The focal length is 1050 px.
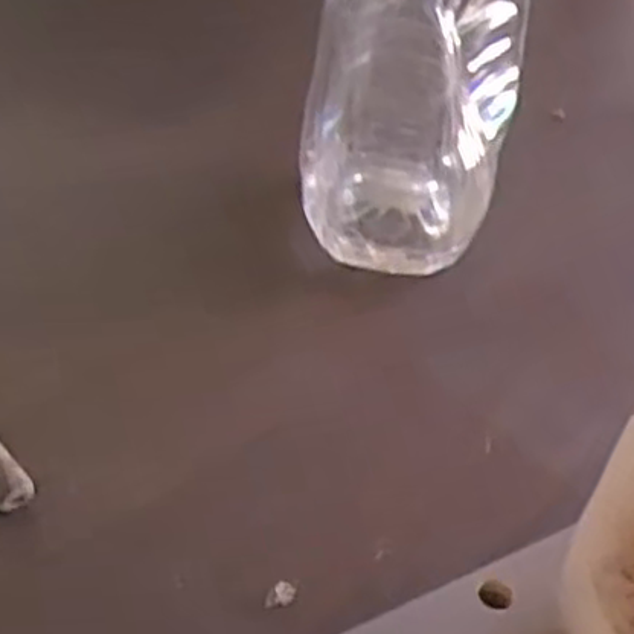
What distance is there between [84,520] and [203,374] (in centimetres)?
7.3

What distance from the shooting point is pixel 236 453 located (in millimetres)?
341

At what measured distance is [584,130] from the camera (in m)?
0.54

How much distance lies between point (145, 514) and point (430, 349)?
12.8 centimetres

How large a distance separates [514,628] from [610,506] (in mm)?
50

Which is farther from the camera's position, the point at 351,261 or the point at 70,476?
the point at 351,261

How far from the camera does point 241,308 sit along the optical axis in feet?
1.31

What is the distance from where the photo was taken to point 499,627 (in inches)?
10.93

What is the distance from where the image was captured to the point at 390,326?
1.315 ft

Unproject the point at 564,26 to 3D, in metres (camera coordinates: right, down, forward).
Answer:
(0.185, -0.217, 0.775)

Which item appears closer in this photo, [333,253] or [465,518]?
[465,518]

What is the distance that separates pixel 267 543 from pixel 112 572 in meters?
0.05

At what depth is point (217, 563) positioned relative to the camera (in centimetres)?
30.8

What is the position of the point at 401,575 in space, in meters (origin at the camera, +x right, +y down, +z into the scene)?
(0.025, 0.075, 0.308)

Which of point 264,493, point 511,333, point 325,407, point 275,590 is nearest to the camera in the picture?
point 275,590

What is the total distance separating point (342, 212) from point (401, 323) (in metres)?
0.06

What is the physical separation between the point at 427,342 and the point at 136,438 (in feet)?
0.39

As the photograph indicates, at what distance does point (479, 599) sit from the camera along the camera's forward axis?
0.28 m

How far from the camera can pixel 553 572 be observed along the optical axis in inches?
11.41

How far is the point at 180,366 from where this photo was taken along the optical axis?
36.8 cm

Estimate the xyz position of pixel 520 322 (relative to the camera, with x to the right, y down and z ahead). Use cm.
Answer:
(7.9, 0.2, 40.9)

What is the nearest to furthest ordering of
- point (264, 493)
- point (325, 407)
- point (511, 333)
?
point (264, 493), point (325, 407), point (511, 333)
